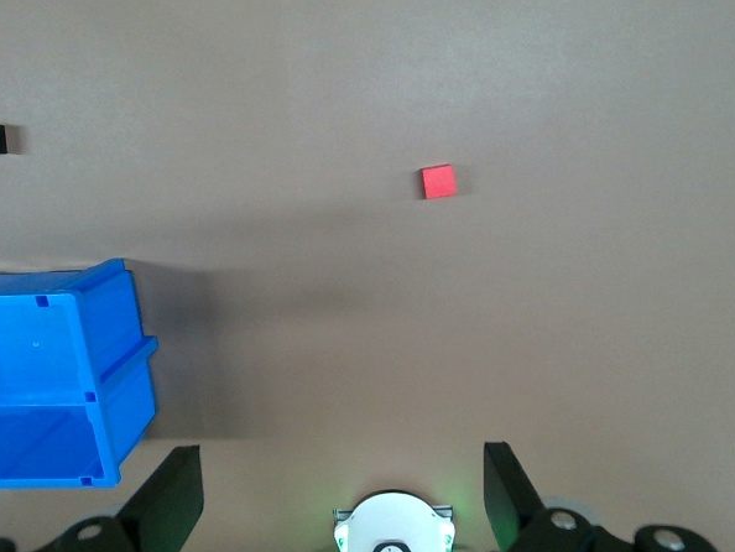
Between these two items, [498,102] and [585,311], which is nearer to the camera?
[498,102]

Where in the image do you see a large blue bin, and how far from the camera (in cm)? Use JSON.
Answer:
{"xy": [51, 350], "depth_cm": 69.1}

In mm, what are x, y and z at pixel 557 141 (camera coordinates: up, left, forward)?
(162, -228, 571)

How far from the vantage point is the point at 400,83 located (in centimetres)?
56.2

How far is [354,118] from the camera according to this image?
1.893ft

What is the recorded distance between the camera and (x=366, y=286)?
64.0cm

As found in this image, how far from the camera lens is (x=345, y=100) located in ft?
1.875

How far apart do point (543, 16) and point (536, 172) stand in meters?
0.173

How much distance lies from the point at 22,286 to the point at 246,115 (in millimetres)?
335

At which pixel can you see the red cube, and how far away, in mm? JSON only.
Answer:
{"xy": [438, 182], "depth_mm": 566}

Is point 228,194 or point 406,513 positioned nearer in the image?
point 228,194

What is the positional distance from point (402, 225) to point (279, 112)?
20.5 cm

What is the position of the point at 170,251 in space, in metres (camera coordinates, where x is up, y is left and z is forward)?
(0.032, 0.263, 0.641)

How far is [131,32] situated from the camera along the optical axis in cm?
56.3

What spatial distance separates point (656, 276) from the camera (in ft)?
2.009

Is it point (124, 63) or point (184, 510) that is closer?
point (184, 510)

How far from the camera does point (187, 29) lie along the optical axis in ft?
1.832

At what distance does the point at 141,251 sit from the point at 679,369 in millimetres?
752

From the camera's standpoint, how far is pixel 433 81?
1.834ft
